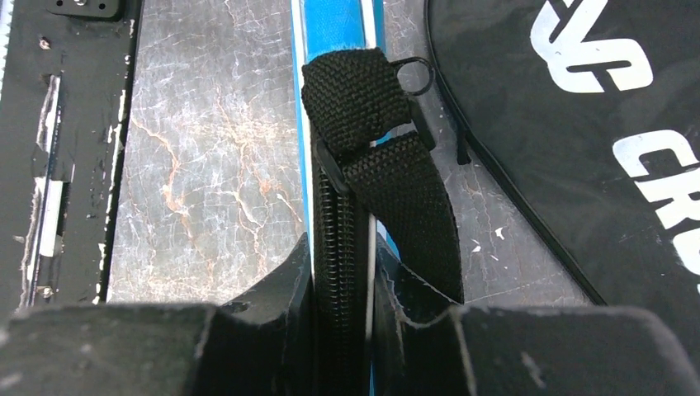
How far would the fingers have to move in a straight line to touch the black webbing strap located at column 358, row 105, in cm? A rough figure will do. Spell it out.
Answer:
Eight centimetres
